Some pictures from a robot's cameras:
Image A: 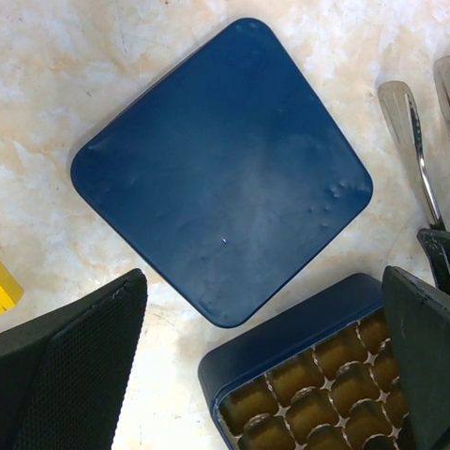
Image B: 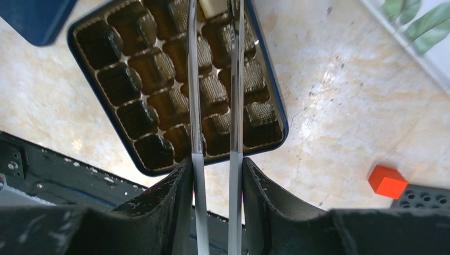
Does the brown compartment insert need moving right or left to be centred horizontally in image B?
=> Right.
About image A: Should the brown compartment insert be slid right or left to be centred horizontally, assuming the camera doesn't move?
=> Left.
